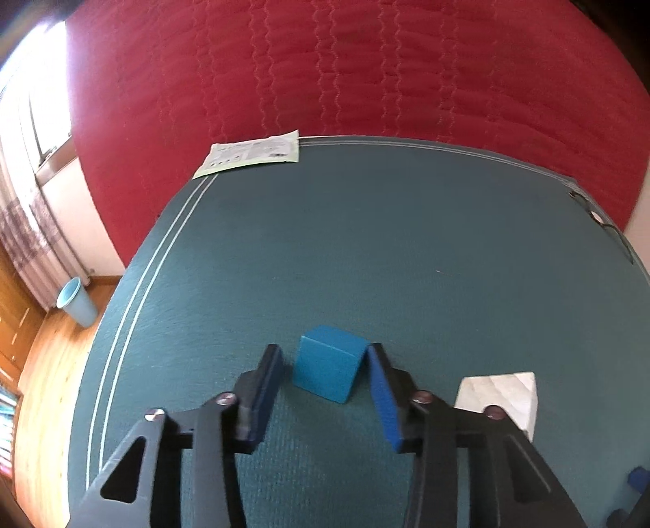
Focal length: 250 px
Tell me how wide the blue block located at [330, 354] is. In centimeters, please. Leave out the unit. 3.0
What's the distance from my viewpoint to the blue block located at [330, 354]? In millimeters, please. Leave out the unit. 113
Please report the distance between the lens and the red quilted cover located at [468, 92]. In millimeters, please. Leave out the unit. 279
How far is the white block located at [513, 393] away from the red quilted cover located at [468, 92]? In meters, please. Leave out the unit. 0.454
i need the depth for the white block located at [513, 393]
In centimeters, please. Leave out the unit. 8.4
